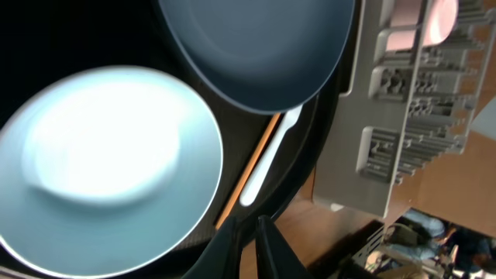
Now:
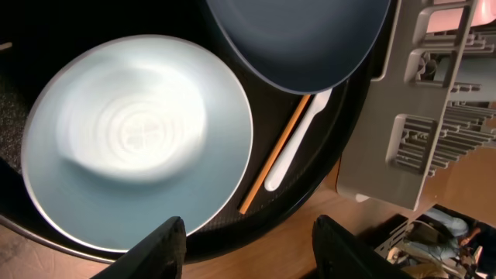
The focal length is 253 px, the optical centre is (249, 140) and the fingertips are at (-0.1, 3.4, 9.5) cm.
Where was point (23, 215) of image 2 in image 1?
out of view
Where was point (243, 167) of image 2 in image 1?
[214, 186]
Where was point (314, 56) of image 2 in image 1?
[282, 75]
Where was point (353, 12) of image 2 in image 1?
[317, 34]
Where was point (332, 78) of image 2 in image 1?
[299, 96]
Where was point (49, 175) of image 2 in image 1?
[15, 205]
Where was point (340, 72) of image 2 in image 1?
[307, 90]
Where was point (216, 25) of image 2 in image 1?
[179, 49]
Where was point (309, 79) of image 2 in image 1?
[277, 98]
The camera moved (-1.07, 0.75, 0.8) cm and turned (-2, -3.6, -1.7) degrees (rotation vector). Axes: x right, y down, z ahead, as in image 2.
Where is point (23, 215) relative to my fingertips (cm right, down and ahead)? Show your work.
In image 1: out of view, so can't triangulate
Depth by eye ~ 13.2 cm
Right of the camera ~ -12.0 cm
Down from the camera ~ 4.0 cm
Offset = (right, down, depth) - fingertips = (-12.0, 4.0, 13.2) - (-0.1, 3.4, 9.5) = (-11.9, 0.6, 3.7) cm
Would closing now pinch that exact spot? no
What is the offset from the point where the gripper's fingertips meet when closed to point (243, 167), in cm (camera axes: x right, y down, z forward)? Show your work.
In image 1: (214, 186)
Lens distortion: small
With the camera's turn undone = (214, 186) rotated by (2, 3.6, 1.7) degrees = (229, 176)
Shift in x = 229 - 243 = -14 px
Pixels from centre = 229 - 249 = -20 px
Depth = (focal length * move right - pixels from centre * move ahead) / shift = (253 * (-1.07) - (-20) * 0.8) / (-14) = (-270.71 - (-16)) / (-14) = -254.71 / (-14) = 18.2 cm
Right of the camera = (x - centre x) * depth / focal length = (243 - 249) * 18.2 / 253 = -0.4 cm
Down from the camera = (y - centre y) * depth / focal length = (167 - 140) * 18.2 / 253 = 1.9 cm
Offset = (right, down, depth) - fingertips = (-0.4, 1.9, 18.2) - (-0.1, 3.4, 9.5) = (-0.3, -1.5, 8.7) cm
Would closing now pinch that exact spot? no
